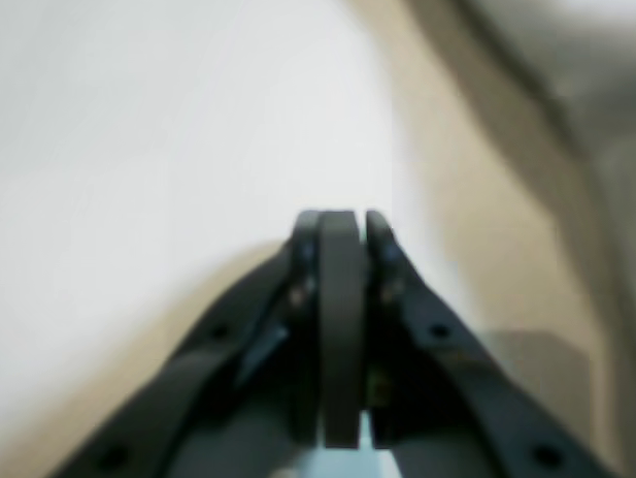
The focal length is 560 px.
Input: Compute the norm of the vector from point (375, 73) to point (344, 137). Measure in cm.
Output: approx. 1.6 cm
Input: Does the camera see point (337, 373) from a shorter distance than point (163, 434)? Reply YES or NO.
Output: NO
Input: Compute the depth of point (137, 127) in camera coordinates. Measure in cm.
Output: approx. 11.8 cm
Input: From where the camera stands, is point (375, 73) or point (376, 395) closer?
Output: point (376, 395)
Input: How far off is point (25, 369) from point (163, 434) (cm)?
Output: approx. 6.4 cm
